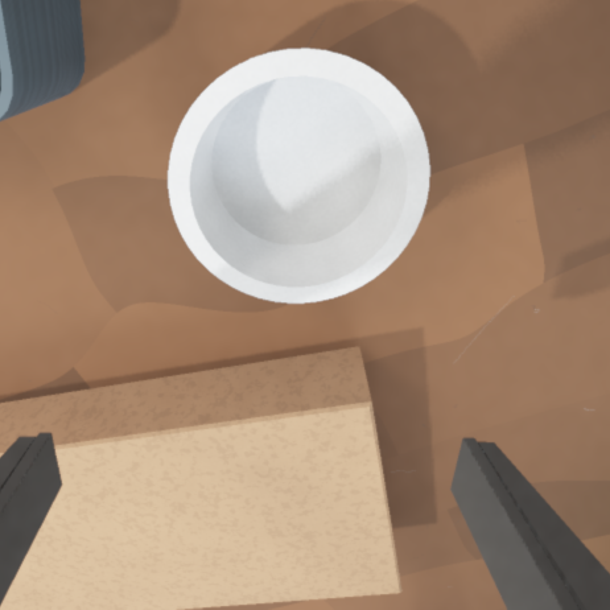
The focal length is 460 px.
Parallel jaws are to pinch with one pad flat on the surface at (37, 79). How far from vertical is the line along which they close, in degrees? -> 90 degrees
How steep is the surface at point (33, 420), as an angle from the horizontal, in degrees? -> 90 degrees
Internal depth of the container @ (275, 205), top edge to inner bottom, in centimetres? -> 1.6cm
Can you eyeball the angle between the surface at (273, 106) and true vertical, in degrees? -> 90 degrees
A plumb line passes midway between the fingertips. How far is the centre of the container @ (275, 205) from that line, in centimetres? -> 4.2cm
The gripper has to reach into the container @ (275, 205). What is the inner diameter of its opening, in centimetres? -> 4.0cm
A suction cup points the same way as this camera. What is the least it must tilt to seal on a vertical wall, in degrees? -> 57 degrees
